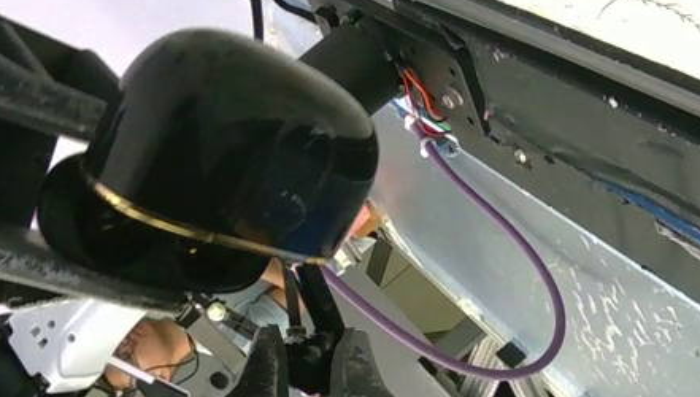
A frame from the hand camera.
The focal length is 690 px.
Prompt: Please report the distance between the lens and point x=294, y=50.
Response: Approx. 28 inches

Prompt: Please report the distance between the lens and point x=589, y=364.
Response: Approx. 24 inches

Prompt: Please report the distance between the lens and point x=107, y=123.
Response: Approx. 4 inches

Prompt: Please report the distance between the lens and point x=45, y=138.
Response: Approx. 7 inches

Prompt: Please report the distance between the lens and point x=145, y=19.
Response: Approx. 28 inches

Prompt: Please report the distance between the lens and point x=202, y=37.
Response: Approx. 4 inches

